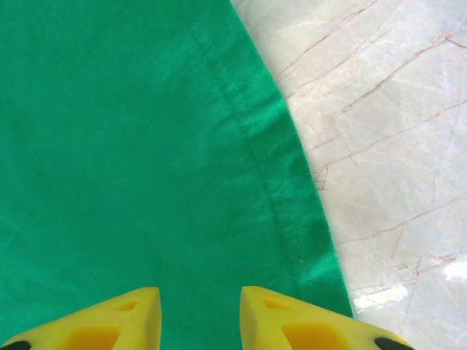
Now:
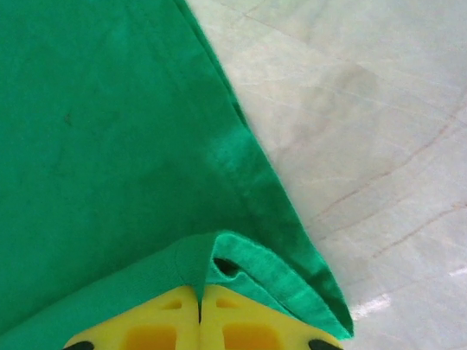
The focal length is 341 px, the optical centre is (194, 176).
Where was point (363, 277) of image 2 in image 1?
[332, 137]
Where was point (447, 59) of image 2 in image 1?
out of view
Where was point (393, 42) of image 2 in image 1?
out of view
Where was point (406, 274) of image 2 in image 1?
[377, 129]
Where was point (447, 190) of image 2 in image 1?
[427, 23]
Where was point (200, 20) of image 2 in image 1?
out of view
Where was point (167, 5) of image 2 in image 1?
out of view
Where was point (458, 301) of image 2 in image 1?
[433, 155]
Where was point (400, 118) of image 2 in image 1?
out of view
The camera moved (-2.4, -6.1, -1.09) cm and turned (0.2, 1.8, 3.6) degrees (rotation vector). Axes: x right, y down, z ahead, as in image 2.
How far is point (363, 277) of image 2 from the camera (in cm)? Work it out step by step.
Same point in image 1: (332, 137)
Lens distortion: small
With the camera's turn undone = (332, 137) rotated by (-0.2, -1.8, -3.6) degrees = (317, 131)
Disparity in y = 131 - 277 = -146 px
Pixels from centre = 131 - 176 = -45 px
Depth = (focal length × move down - pixels from centre × move ahead) / disparity = (341 × (-6.1) - (-45) × (-1.09)) / (-146) = (-2080.1 - 49.05) / (-146) = -2129.15 / (-146) = 14.6 cm
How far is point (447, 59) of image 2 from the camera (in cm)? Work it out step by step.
Same point in image 1: out of view, so can't triangulate
Estimated depth ≈ 11.9 cm
